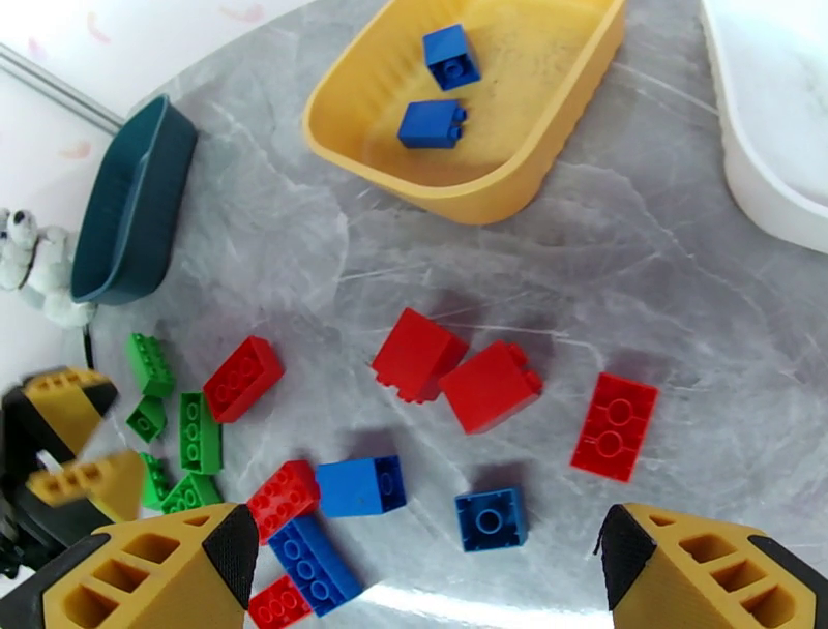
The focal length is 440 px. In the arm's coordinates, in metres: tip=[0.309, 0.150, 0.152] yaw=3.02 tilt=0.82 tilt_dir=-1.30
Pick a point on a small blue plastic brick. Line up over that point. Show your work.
Small blue plastic brick: at (493, 520)
Where the gripper would land: (531, 473)
Error right in the image: about -0.018 m
Error up in the image: about -0.023 m
Image right, in the arm's axes = (cos(yaw), sin(yaw)) = (cos(3.02), sin(3.02)) = (-0.993, 0.121)
Image up, in the arm's axes = (-sin(yaw), cos(yaw)) = (-0.121, -0.993)
Move = error right * image right + error up * image up = -0.018 * (-0.993, 0.121) + (-0.023) * (-0.121, -0.993) = (0.021, 0.021) m
Goal = tip + move = (0.309, 0.150) + (0.021, 0.021) = (0.330, 0.171) m
Distance to move = sqrt(0.021^2 + 0.021^2) = 0.030 m
Lined up before the move (within 0.02 m)? 0.030 >= 0.02, so no
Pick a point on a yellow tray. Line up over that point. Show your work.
Yellow tray: at (544, 51)
Where the gripper would land: (531, 473)
Error right in the image: about 0.039 m
Error up in the image: about 0.283 m
Image right, in the arm's axes = (cos(yaw), sin(yaw)) = (cos(3.02), sin(3.02)) = (-0.993, 0.121)
Image up, in the arm's axes = (-sin(yaw), cos(yaw)) = (-0.121, -0.993)
Move = error right * image right + error up * image up = 0.039 * (-0.993, 0.121) + 0.283 * (-0.121, -0.993) = (-0.073, -0.276) m
Goal = tip + move = (0.309, 0.150) + (-0.073, -0.276) = (0.236, -0.126) m
Distance to move = sqrt((-0.073)^2 + (-0.276)^2) = 0.285 m
Lined up before the move (within 0.02 m)? 0.285 >= 0.02, so no
